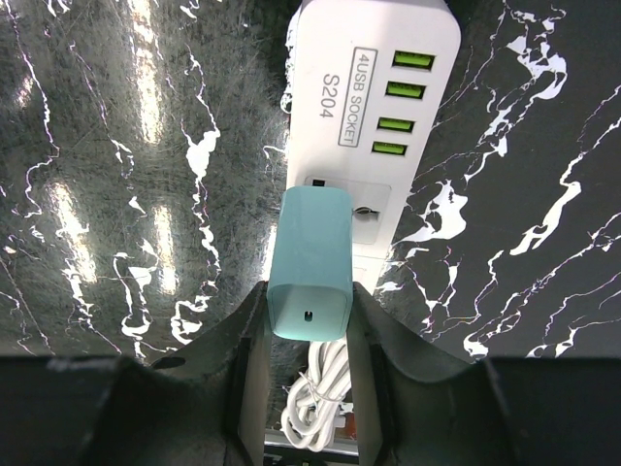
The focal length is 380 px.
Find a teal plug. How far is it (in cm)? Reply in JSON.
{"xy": [310, 257], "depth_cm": 12.5}
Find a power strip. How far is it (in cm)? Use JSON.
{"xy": [377, 29], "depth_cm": 10.9}
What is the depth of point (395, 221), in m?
0.163
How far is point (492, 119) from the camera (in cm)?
15.8
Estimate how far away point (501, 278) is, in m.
0.229
